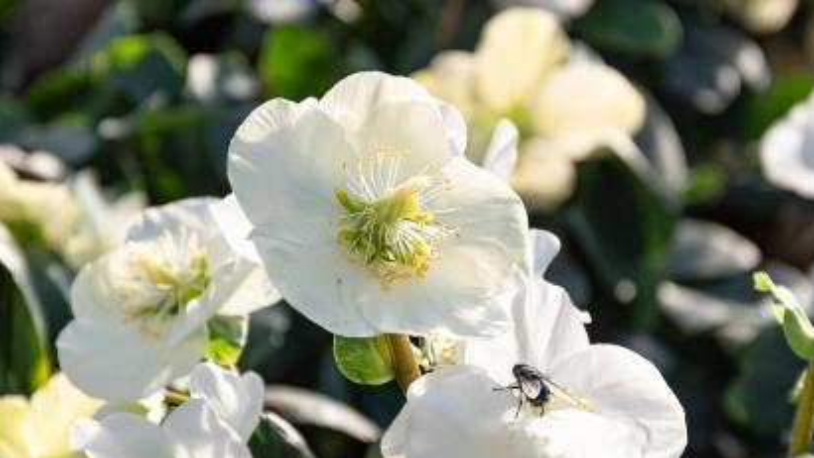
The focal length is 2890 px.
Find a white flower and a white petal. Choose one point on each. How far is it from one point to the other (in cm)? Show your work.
White flower: pixel (376, 213), depth ≈ 64.3 cm
White petal: pixel (288, 173), depth ≈ 63.4 cm
Gap across the image ≈ 2.1 cm
Depth gap = 64.3 − 63.4 = 0.9 cm
Distance = √(gap across the image² + depth gap²) = √(2.1² + 0.9²) = 2.3 cm
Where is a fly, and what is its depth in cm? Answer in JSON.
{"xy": [539, 389], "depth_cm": 61.9}
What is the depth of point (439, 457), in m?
0.610
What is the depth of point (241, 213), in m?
0.653
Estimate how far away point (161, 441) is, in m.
0.628
